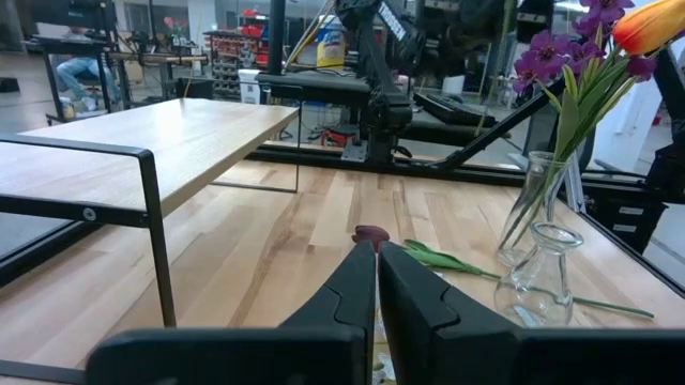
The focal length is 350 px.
> To close the sideways distance to the leaf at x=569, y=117, should the arm shift right or left as seen by the wrist camera?
Right
> Nudging the bloom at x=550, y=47 so it sits nearer the image's vertical centre line means moving it which way, left or right?
Left
> If you ran np.fliplr on the photo, which side would the bloom appear on, right or left?
Left
> If this photo were mirrored left to right, would the leaf end up on the right half?
No
